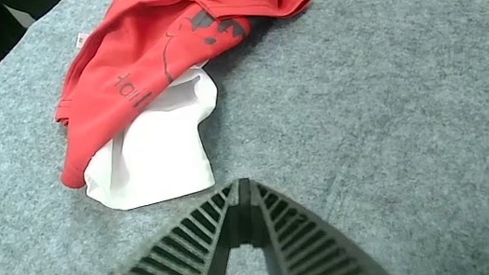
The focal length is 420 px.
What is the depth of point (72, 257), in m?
0.307
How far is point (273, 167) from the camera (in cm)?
31.8
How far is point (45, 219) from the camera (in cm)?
32.8
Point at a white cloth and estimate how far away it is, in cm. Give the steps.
Location: (156, 162)
Endpoints: (135, 119), (200, 190)
Size in pixels = sqrt((200 - 135)^2 + (190 - 119)^2) = 96 px
True size: about 7.7 cm
Distance from the camera = focal length * true size / size in pixels = 420 * 7.7 / 96 = 33.7 cm
